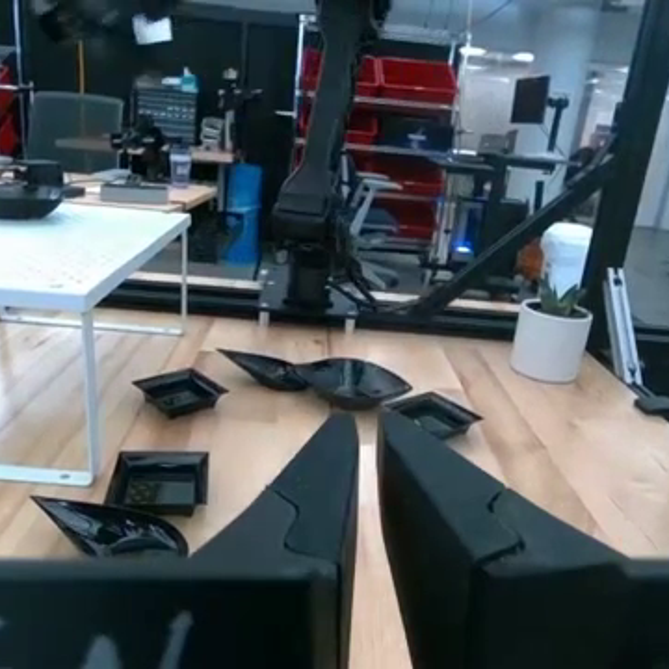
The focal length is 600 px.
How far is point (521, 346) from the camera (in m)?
0.673
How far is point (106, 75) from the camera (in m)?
3.424
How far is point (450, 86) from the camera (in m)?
3.373
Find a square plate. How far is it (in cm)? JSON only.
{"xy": [158, 480], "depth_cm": 39.7}
